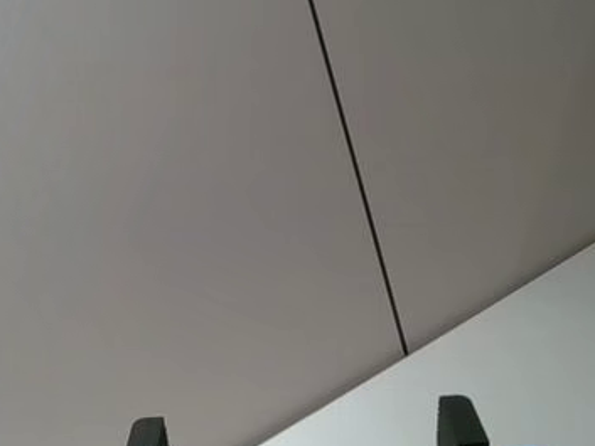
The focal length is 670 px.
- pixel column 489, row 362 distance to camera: 56.1 centimeters
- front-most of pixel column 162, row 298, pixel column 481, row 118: pixel column 162, row 298
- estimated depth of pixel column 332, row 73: 53.1 centimeters
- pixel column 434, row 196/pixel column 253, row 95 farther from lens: pixel column 434, row 196
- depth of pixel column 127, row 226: 47.1 centimeters
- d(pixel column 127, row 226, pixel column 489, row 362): 31.7 centimeters
